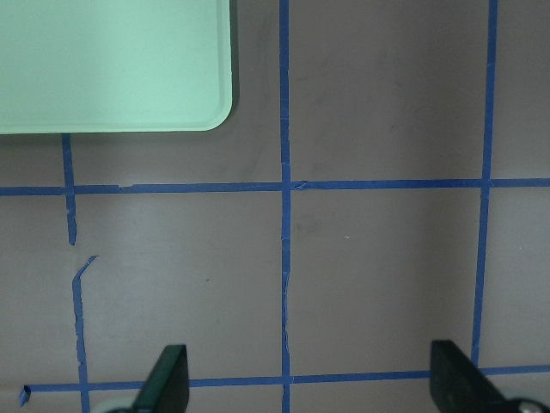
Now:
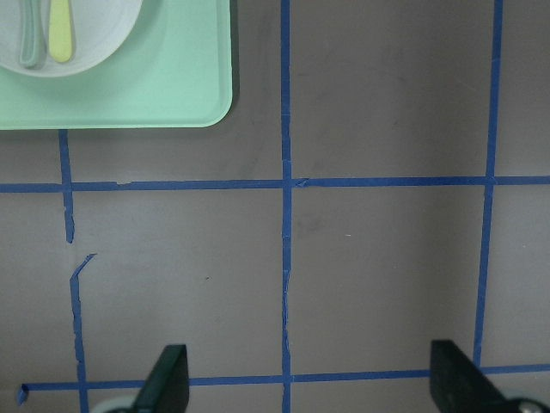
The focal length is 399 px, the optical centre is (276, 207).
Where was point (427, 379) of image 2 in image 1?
[427, 379]
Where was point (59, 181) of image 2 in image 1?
[62, 185]
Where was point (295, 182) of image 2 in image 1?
[294, 185]
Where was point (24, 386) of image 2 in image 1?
[26, 388]
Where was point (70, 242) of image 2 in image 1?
[73, 244]
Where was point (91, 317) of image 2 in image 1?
[93, 319]
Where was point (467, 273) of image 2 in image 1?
[465, 274]
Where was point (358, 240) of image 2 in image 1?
[357, 242]
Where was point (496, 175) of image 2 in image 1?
[492, 177]
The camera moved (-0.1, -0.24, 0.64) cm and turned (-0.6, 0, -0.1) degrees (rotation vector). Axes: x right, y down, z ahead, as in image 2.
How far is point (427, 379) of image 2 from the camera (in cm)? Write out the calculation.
In image 1: (427, 379)
Lens distortion: small
Corrected for the turn = (427, 379) rotated by (0.6, 0, 0.1) degrees = (426, 374)
Shift in y = 374 - 379 = -5 px, too small to triangulate
Depth ≈ 49.3 cm
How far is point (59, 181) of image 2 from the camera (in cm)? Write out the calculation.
In image 1: (62, 185)
Lens distortion: small
Corrected for the turn = (62, 185) rotated by (0.6, 0, 0.1) degrees = (62, 180)
Shift in x = 62 - 59 = 3 px, too small to triangulate
Depth ≈ 43.6 cm
